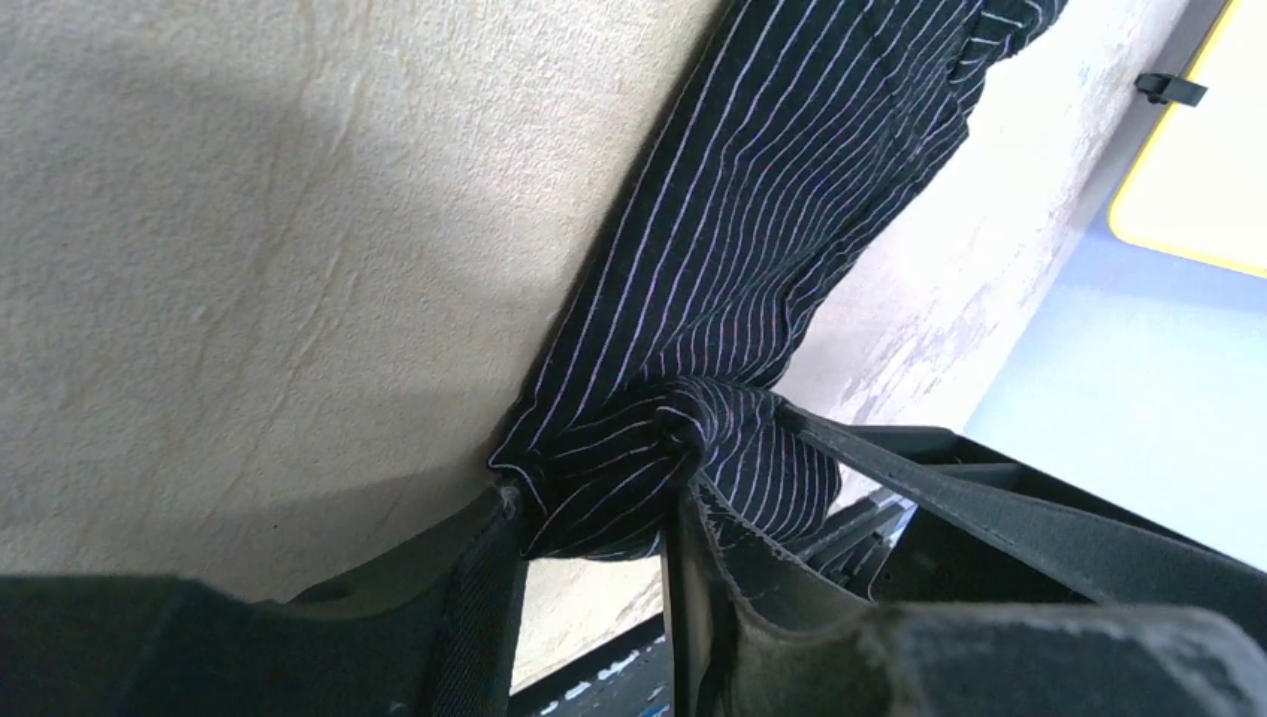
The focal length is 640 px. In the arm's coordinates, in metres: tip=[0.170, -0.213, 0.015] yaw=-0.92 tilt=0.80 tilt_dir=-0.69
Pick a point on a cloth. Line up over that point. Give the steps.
Cloth: pixel (816, 126)
Going straight down, the gripper lands at: (609, 473)
Error right in the picture ≈ 0.076 m
Error up in the picture ≈ 0.062 m
Picture right, in the arm's axes = (cos(yaw), sin(yaw)) = (cos(-0.92), sin(-0.92)) = (0.606, -0.796)
Picture up, in the arm's axes = (-sin(yaw), cos(yaw)) = (0.796, 0.606)
Move = error right · picture right + error up · picture up = 0.076 · (0.606, -0.796) + 0.062 · (0.796, 0.606) = (0.095, -0.023) m
New position = tip + move = (0.170, -0.213) + (0.095, -0.023) = (0.265, -0.236) m
Distance to move = √(0.095² + (-0.023)²) = 0.098 m
Lined up to begin with (within 0.02 m)? 0.098 ≥ 0.02, so no
